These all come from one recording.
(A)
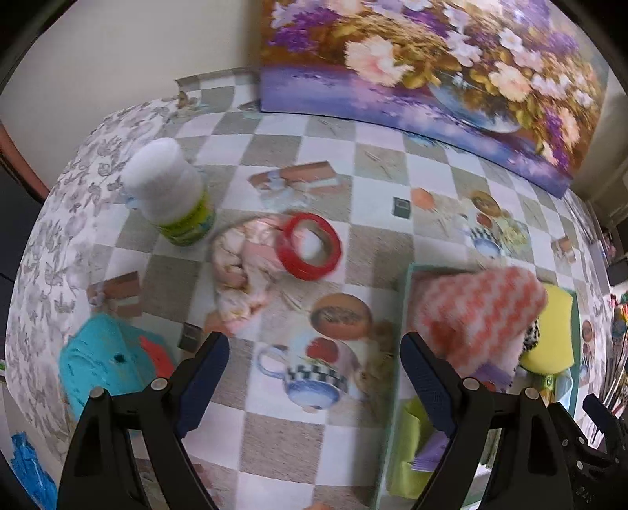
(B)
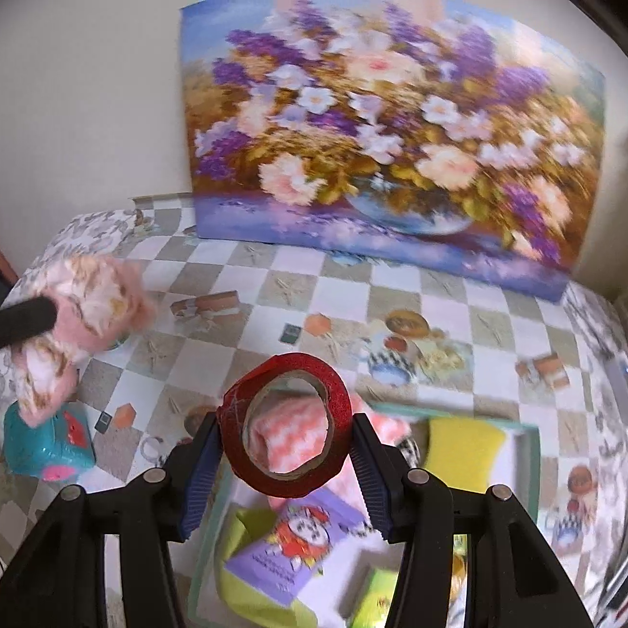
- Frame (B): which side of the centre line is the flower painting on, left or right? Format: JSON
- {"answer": "right"}
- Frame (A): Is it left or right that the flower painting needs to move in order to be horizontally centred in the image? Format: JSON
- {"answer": "left"}
